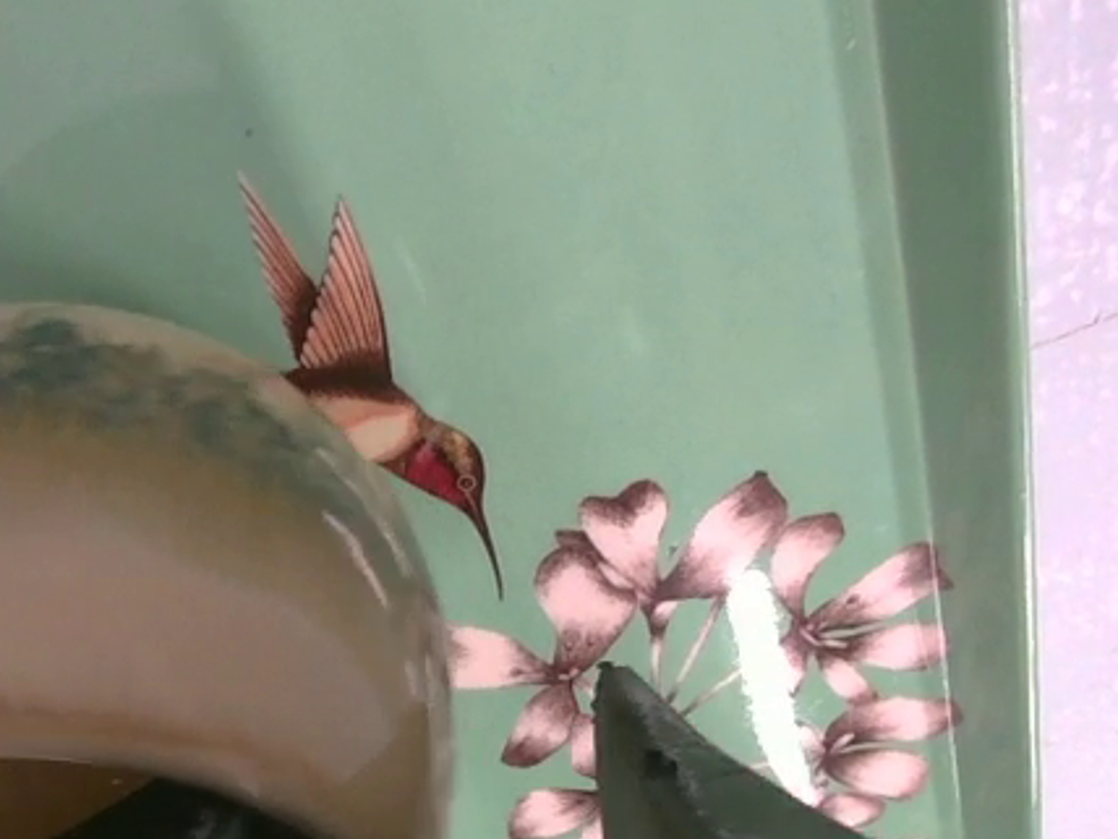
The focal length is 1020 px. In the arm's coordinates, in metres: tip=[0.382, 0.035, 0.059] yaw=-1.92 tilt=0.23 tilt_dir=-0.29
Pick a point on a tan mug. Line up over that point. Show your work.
Tan mug: at (30, 563)
Going straight down, the gripper lands at: (469, 526)
Error right in the picture ≈ -0.035 m
Error up in the picture ≈ 0.053 m (measured parallel to the ground, though from here the point appears below the landing spot)
Picture right, in the arm's axes = (cos(yaw), sin(yaw)) = (cos(-1.92), sin(-1.92)) = (-0.342, -0.940)
Picture up, in the arm's axes = (-sin(yaw), cos(yaw)) = (0.940, -0.342)
Move = error right × picture right + error up × picture up = -0.035 × (-0.342, -0.940) + 0.053 × (0.940, -0.342) = (0.062, 0.015) m
New position = tip + move = (0.382, 0.035) + (0.062, 0.015) = (0.444, 0.050) m
Distance to move = √(0.062² + 0.015²) = 0.064 m
Lined up already (within 0.02 m)? 0.064 ≥ 0.02, so no
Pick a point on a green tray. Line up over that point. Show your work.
Green tray: at (680, 189)
Going straight down, the gripper lands at: (469, 526)
Error right in the picture ≈ 0.031 m
Error up in the picture ≈ 0.059 m
Picture right, in the arm's axes = (cos(yaw), sin(yaw)) = (cos(-1.92), sin(-1.92)) = (-0.342, -0.940)
Picture up, in the arm's axes = (-sin(yaw), cos(yaw)) = (0.940, -0.342)
Move = error right × picture right + error up × picture up = 0.031 × (-0.342, -0.940) + 0.059 × (0.940, -0.342) = (0.045, -0.049) m
New position = tip + move = (0.382, 0.035) + (0.045, -0.049) = (0.427, -0.014) m
Distance to move = √(0.045² + (-0.049)²) = 0.067 m
Lined up already (within 0.02 m)? 0.067 ≥ 0.02, so no
